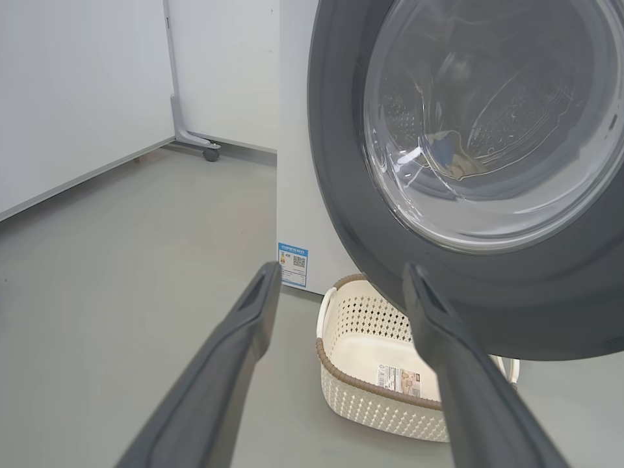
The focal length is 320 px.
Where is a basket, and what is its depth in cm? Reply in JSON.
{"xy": [366, 403], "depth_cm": 42.8}
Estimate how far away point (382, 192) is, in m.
0.507
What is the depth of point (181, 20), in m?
1.028
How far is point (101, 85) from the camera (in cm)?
91.3
